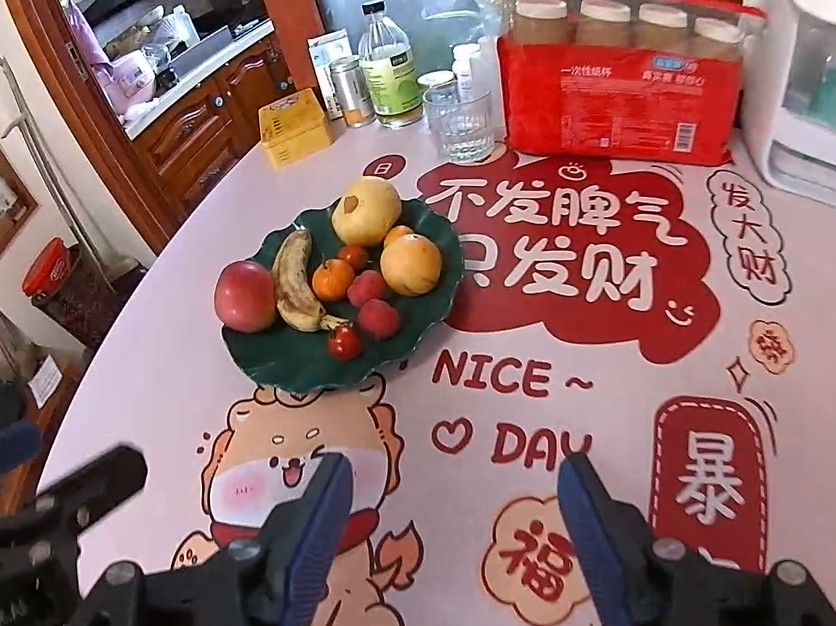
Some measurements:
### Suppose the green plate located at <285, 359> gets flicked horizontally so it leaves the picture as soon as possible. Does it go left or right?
Left.

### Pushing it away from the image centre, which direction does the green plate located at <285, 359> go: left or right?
Left.

